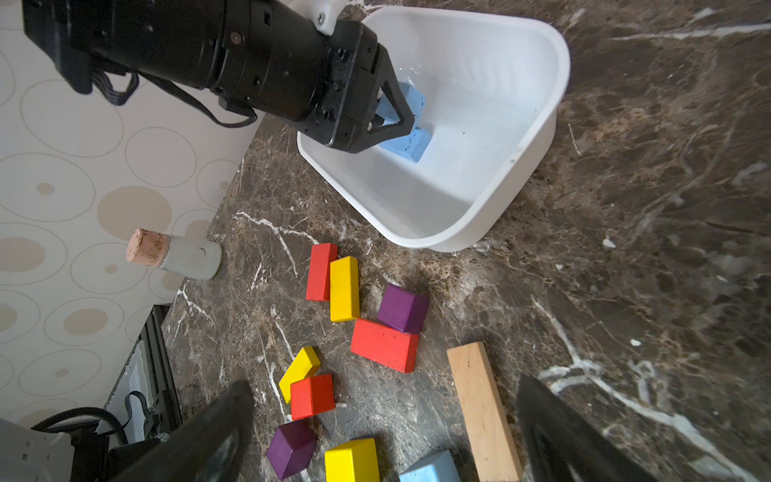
Is the purple cube @ (293, 446)'s pixel column index in the image lower than the blue cube @ (429, 464)'s? -> yes
Measuring each object's horizontal distance from the right edge of the image, which is farther, the purple cube @ (293, 446) or the tan plank @ (494, 449)? -> the purple cube
